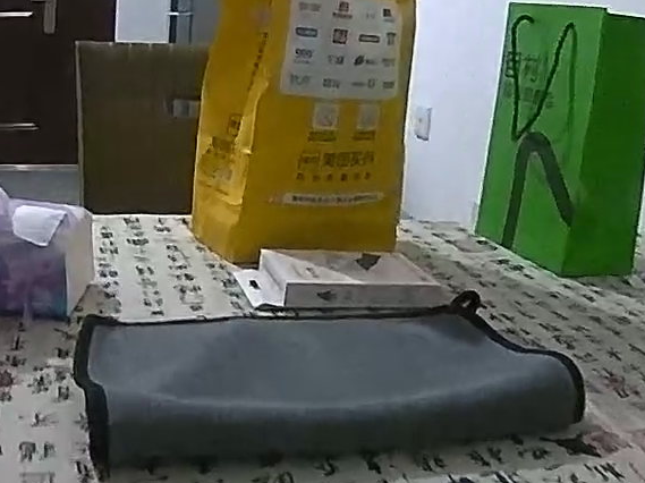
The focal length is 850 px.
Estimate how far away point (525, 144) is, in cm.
83.9
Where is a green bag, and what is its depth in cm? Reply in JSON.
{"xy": [567, 140], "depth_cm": 77.9}
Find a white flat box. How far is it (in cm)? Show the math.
Location: (346, 276)
Opposite edges: (256, 279), (441, 282)
Apparent size = sqrt((441 - 256)**2 + (282 - 279)**2) = 185 px
Physical size ~ 15.2 cm
Depth = focal length * physical size / apparent size = 850 * 15.2 / 185 = 69.8 cm
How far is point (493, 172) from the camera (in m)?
0.90
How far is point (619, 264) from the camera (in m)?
0.80
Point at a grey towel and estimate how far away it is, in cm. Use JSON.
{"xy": [323, 389], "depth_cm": 47.7}
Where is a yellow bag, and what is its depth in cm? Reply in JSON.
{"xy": [306, 100], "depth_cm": 71.0}
